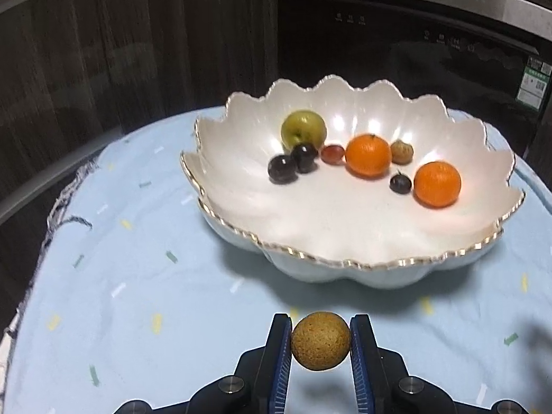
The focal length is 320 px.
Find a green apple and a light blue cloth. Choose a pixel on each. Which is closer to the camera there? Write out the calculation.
Green apple: at (302, 126), depth ≈ 30.7 cm
Light blue cloth: at (140, 305), depth ≈ 20.8 cm
Compare the depths: 20.8 < 30.7
Closer to the camera: light blue cloth
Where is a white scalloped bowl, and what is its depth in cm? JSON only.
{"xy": [331, 224], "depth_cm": 26.7}
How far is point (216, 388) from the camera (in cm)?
7.5
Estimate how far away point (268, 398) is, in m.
0.07
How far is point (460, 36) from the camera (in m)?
0.42
